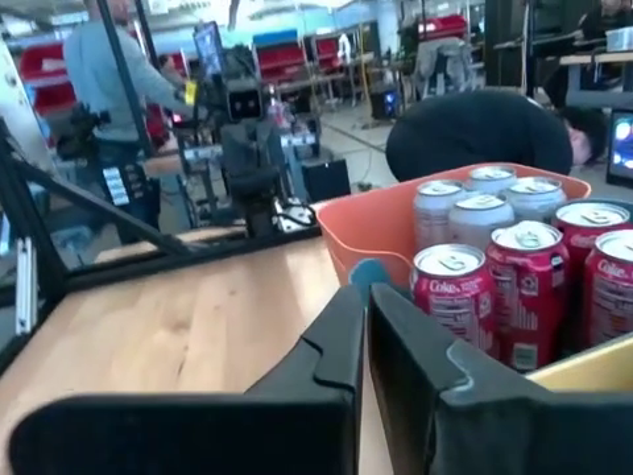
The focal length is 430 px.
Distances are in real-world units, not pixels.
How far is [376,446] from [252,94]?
1.550ft

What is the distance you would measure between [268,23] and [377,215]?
14.124ft

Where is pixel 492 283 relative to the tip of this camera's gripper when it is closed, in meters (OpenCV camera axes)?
(0.128, 0.018, 0.231)

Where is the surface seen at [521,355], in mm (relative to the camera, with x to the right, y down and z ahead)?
(178, 102, 365)

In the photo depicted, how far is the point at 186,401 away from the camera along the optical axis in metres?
0.04

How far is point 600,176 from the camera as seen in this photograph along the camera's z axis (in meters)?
3.22

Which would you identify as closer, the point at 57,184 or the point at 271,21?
the point at 57,184

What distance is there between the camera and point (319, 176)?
2.60 meters

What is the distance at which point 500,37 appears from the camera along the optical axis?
4260 millimetres

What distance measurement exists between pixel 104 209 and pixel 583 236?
2.368ft

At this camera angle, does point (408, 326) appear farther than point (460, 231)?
No

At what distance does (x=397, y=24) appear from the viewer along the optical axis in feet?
15.65

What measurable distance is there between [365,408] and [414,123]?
3.583 feet

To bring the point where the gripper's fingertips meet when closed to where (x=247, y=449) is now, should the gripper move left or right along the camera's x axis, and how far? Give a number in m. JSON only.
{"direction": "left", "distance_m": 0.019}

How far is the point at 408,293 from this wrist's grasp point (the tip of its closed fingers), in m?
0.30

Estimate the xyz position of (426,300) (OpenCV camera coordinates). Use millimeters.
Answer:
(88, 50, 338)

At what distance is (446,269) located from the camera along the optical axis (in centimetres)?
34.0

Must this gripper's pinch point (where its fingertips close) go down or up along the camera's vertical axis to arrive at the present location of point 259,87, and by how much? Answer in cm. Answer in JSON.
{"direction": "up", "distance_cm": 23.0}

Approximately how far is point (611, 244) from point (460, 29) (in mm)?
5091

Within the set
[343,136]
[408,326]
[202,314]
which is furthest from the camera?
[343,136]

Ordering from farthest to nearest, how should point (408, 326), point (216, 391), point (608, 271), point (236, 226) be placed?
1. point (236, 226)
2. point (216, 391)
3. point (608, 271)
4. point (408, 326)

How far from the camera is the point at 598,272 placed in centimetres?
31.8

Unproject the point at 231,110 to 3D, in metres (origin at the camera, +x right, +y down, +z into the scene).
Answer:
(-0.122, -0.183, 0.619)

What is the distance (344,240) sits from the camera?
58.6 cm

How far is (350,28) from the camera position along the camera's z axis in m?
4.74

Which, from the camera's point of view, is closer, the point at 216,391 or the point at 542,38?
the point at 216,391

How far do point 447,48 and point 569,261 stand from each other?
467.0 cm
